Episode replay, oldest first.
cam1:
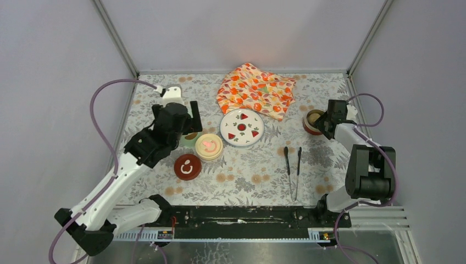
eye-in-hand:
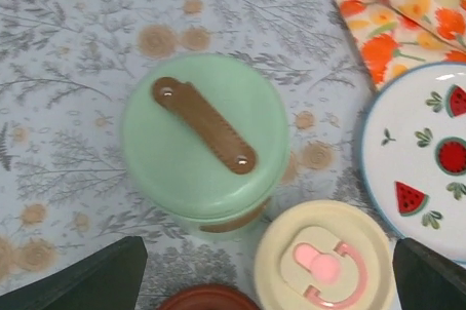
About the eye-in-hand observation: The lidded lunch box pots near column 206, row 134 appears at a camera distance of 25.8 cm.
